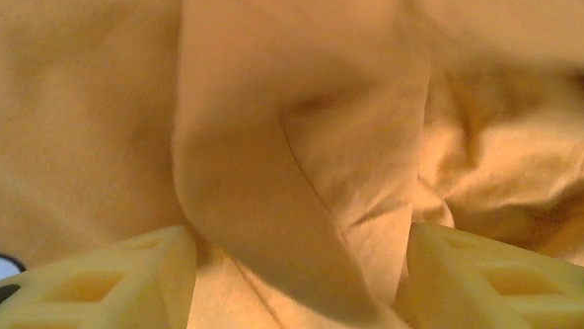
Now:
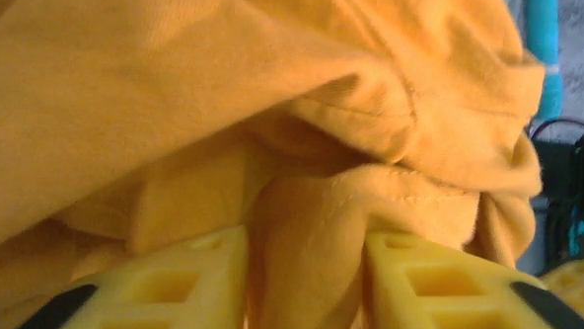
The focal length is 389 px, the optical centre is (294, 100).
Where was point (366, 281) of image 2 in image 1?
on the gripper
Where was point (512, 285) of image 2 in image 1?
on the gripper
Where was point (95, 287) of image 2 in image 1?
on the gripper
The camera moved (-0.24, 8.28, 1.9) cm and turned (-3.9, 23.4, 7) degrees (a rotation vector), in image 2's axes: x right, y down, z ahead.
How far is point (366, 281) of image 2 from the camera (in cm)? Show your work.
Same point in image 1: it moves with the camera, so can't triangulate
Depth ≈ 7.7 cm
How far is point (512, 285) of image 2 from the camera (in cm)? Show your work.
Same point in image 1: it moves with the camera, so can't triangulate
Depth ≈ 6.1 cm
